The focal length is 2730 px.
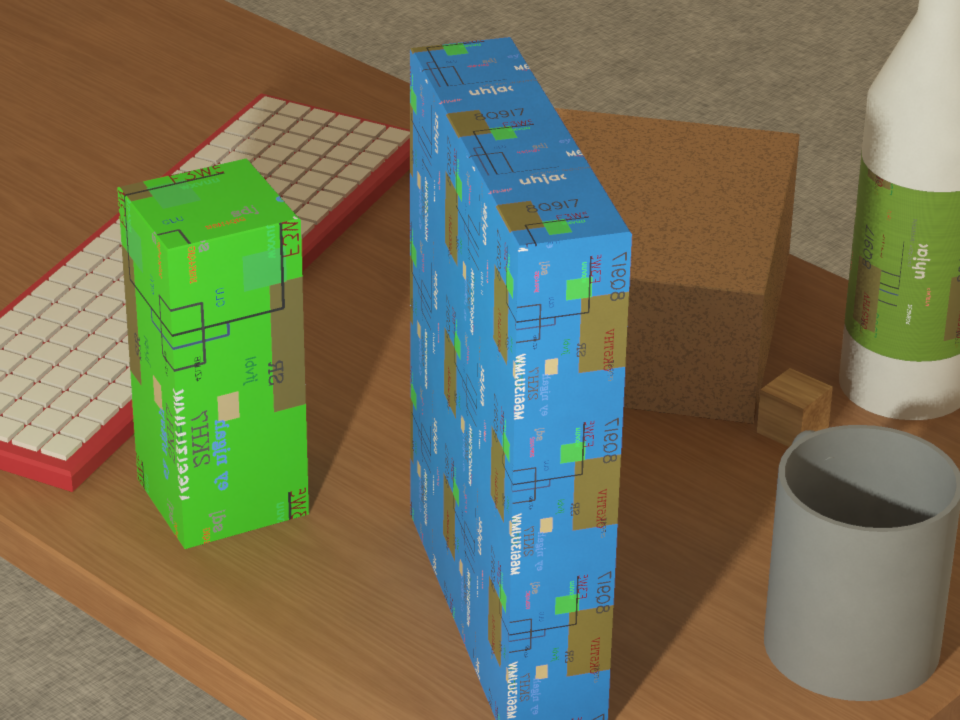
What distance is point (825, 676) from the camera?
4.440 ft

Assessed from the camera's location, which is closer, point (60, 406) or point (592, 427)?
point (592, 427)

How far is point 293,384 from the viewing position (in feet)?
4.69

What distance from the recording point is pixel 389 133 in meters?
1.81

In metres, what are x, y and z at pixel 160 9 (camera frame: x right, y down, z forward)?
(-0.233, -0.256, 1.994)

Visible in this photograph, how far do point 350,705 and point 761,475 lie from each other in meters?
0.30

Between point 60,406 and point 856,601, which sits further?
point 60,406

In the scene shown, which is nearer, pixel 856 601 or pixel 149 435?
pixel 856 601

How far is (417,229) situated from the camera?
1365mm

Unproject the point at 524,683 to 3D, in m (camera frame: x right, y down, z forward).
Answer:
(0.021, 0.154, 1.305)

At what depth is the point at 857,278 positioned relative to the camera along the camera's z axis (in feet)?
5.05

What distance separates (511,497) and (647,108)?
2299 millimetres

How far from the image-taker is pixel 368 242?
1721 millimetres

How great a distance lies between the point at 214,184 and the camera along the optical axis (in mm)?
1406

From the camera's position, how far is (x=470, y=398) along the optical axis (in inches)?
51.15

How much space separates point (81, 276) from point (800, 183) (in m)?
1.81

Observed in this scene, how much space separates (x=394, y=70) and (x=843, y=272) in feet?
2.39
